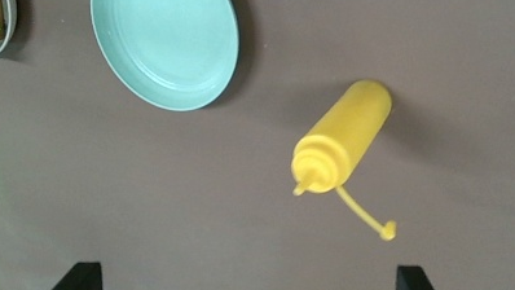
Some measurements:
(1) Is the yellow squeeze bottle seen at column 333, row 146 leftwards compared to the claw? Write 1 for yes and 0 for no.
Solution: 0
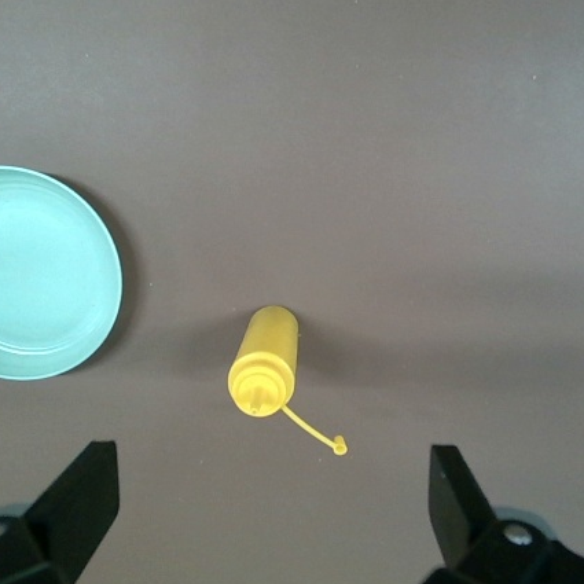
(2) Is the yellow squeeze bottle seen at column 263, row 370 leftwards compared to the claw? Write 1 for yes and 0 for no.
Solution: 1
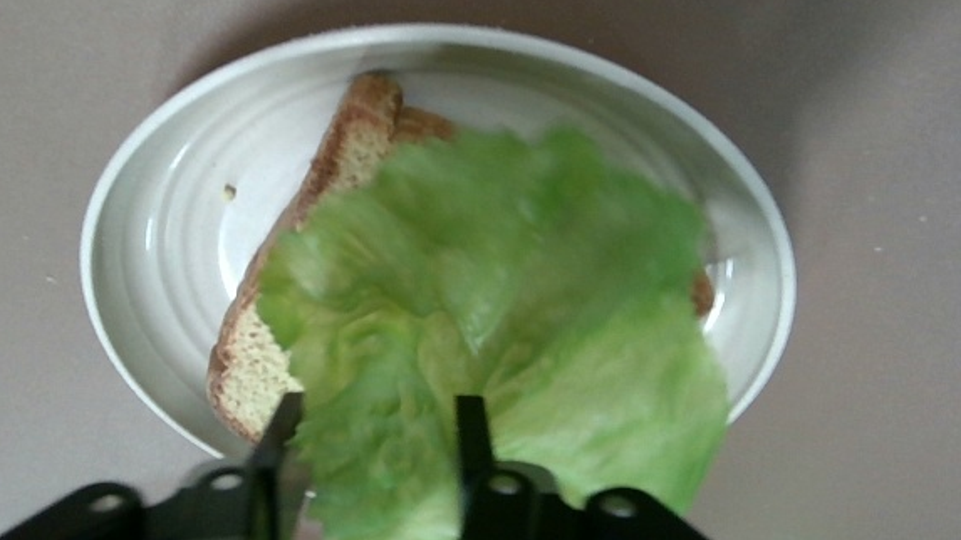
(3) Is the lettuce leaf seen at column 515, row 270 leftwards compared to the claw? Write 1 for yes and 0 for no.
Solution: 0
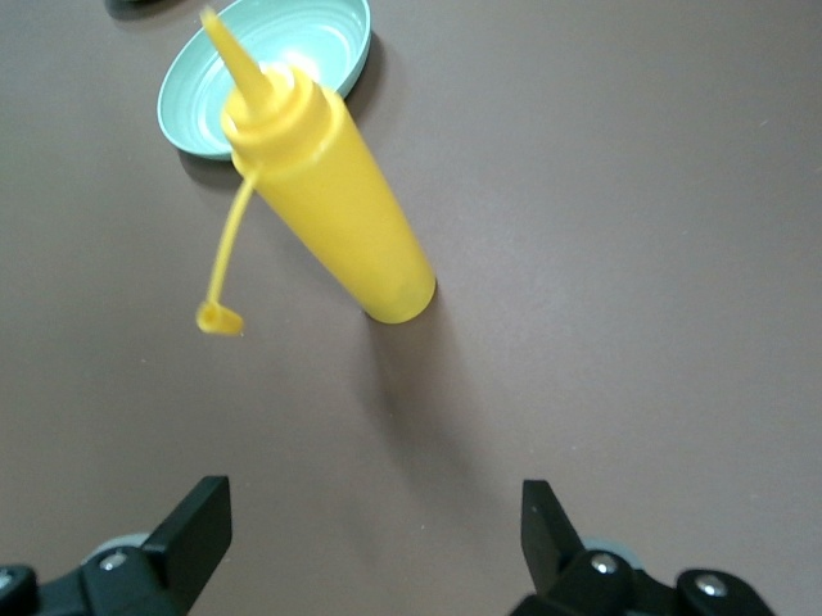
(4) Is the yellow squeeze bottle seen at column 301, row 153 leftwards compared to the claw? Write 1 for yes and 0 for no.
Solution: 1
